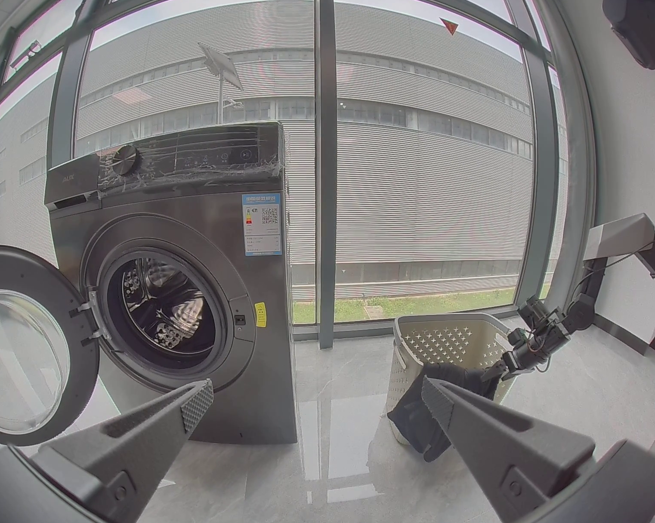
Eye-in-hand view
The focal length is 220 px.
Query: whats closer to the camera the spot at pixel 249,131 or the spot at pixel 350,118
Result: The spot at pixel 249,131.
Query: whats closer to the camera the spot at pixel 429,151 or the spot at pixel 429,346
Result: The spot at pixel 429,346.
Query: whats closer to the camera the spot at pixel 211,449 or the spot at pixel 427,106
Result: The spot at pixel 211,449.
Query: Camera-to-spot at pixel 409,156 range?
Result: 103.1 centimetres.
